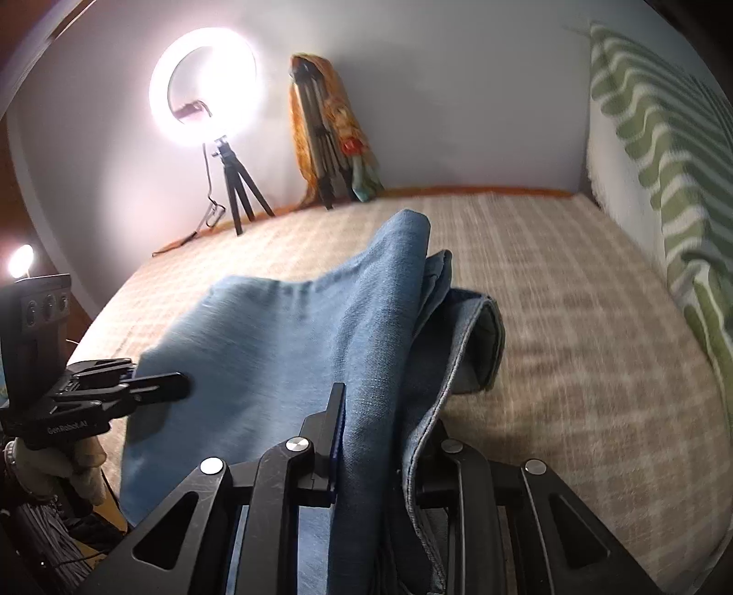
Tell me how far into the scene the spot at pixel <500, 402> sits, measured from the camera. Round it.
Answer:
19 cm.
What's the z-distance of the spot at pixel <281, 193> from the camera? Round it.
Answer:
59 cm.
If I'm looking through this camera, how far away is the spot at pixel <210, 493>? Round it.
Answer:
5 cm.
